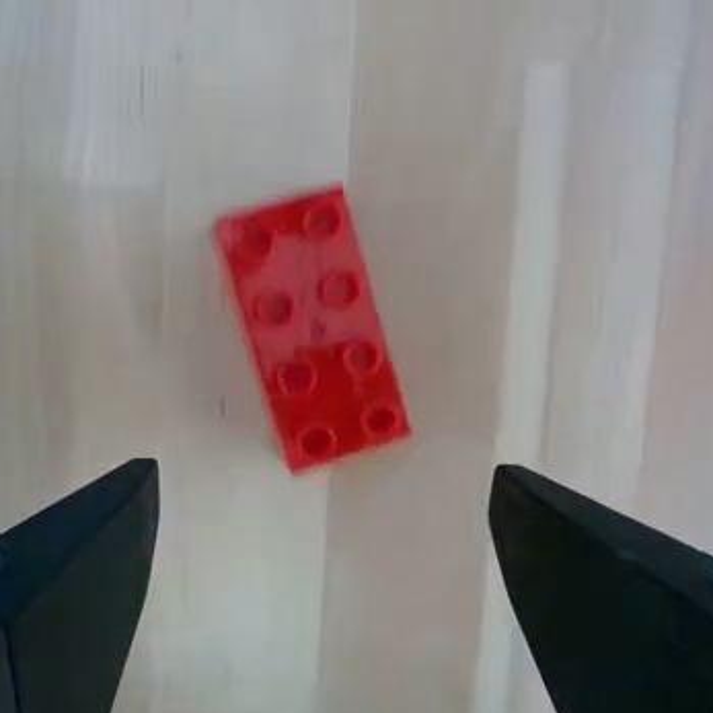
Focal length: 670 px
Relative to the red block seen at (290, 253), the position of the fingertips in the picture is lower.
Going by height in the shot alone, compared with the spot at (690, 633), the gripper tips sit higher.
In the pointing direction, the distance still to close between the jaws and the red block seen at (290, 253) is 0.060 m.
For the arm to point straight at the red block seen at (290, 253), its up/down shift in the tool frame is 0.029 m up.
